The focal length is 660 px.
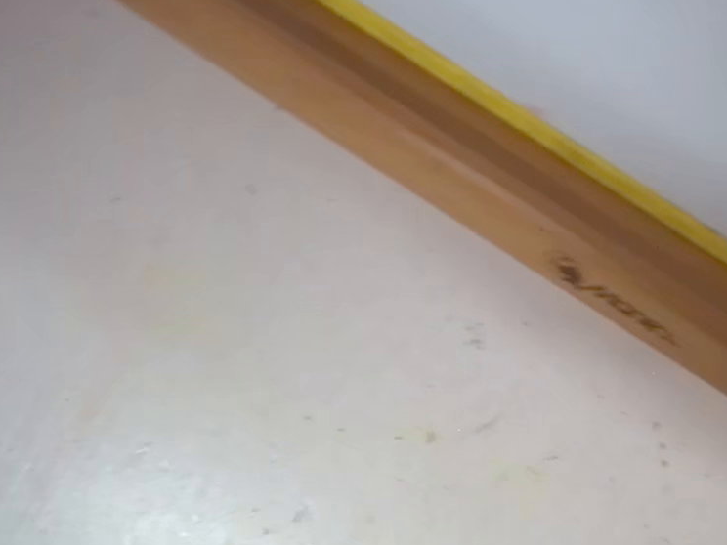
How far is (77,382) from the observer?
0.788ft

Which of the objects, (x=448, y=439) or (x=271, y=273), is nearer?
(x=448, y=439)

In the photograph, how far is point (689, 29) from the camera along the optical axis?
121 mm

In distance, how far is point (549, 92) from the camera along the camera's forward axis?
151mm

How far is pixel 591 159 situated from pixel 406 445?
10.5cm

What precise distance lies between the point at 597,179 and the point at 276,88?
8.4 centimetres

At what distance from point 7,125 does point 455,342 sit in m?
0.159

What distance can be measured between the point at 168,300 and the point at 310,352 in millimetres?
49

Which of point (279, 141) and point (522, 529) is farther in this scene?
point (279, 141)

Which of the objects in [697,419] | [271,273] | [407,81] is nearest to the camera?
[407,81]

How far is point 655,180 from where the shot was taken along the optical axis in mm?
148

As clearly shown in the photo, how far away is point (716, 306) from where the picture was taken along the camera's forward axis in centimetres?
14.1

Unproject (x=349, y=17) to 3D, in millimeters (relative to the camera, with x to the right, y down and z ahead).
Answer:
(-1, -57, 174)

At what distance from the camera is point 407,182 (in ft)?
0.595

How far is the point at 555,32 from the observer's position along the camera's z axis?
0.141 meters

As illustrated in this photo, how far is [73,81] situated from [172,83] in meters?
0.032

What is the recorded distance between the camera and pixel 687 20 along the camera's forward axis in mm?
120

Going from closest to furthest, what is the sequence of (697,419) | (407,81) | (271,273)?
(407,81) < (697,419) < (271,273)

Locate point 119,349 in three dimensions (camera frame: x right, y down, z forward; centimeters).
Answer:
(-7.5, 2.5, 23.8)

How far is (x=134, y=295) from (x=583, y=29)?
16.4 cm

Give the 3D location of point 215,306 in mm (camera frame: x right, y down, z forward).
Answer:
(-45, 12, 231)

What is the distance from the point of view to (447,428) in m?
0.208

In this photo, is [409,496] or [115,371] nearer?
[409,496]
